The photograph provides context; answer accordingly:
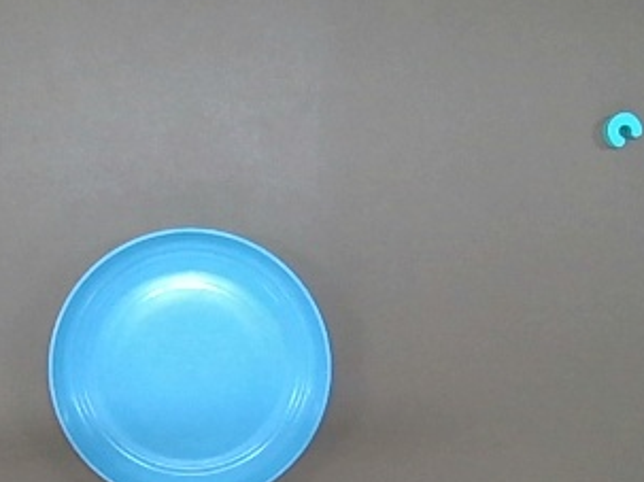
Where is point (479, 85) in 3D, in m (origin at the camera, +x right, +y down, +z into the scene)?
(0.109, -0.110, 0.626)

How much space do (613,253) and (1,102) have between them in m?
0.46

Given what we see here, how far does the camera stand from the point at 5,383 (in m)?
0.57

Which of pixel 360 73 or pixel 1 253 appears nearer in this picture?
pixel 1 253

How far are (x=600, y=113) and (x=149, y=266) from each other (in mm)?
343

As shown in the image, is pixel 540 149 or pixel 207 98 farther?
pixel 540 149

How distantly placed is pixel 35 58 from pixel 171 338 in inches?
8.73

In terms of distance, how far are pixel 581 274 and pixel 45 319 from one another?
392mm

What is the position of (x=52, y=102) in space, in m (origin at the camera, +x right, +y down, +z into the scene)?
(-0.192, -0.099, 0.574)

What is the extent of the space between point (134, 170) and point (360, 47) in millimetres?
183

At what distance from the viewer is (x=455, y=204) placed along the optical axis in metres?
0.62

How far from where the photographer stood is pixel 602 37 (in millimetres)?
641

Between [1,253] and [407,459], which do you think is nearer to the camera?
[1,253]

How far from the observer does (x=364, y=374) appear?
611 mm

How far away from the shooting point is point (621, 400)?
0.64m

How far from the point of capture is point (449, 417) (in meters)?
0.62

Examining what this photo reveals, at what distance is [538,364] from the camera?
2.074 feet

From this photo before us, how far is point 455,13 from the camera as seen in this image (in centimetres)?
62.4

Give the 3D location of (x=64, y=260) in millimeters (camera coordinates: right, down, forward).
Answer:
(-185, 13, 574)

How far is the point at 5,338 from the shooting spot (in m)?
0.57

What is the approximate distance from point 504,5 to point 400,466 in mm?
341
